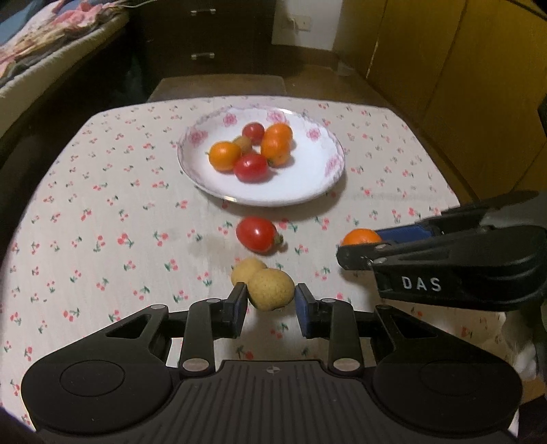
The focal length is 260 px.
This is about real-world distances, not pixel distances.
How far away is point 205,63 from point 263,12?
323 mm

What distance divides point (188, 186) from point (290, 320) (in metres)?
0.18

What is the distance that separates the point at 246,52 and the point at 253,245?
1005mm

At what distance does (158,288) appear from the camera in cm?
20.1

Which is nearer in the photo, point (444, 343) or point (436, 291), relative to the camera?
point (444, 343)

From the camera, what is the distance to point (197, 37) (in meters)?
0.77

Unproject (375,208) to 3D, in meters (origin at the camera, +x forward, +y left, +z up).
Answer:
(0.281, -0.120, 0.025)

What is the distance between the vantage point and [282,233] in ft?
0.81

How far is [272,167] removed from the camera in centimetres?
29.4

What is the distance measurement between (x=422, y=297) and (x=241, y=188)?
0.696 feet

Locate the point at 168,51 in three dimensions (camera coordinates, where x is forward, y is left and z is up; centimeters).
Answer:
(78.2, 42.4, 72.5)

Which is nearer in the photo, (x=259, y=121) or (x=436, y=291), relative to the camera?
(x=436, y=291)

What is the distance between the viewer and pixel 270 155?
0.27m

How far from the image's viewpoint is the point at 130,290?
7.66 inches

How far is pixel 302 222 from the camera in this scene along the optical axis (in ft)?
0.85

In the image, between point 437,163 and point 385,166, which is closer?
point 385,166

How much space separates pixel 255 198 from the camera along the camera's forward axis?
261mm
